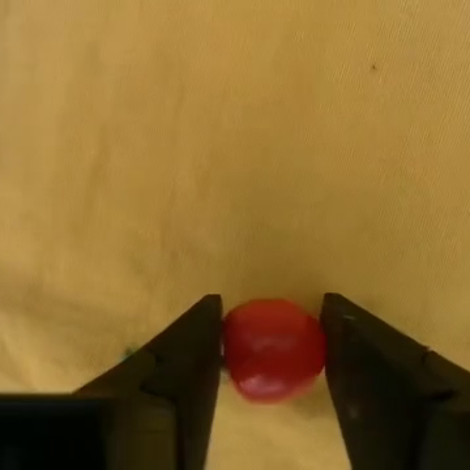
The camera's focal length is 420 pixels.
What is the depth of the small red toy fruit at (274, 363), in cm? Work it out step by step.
Physical size ≈ 2.4 cm
Edges: (274, 299), (274, 402)
Size in pixels = 402 - 299 = 103 px
Depth = focal length · physical size / size in pixels = 420 · 2.4 / 103 = 9.8 cm
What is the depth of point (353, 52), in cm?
10.2
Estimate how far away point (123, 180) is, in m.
0.114
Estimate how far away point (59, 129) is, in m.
0.115
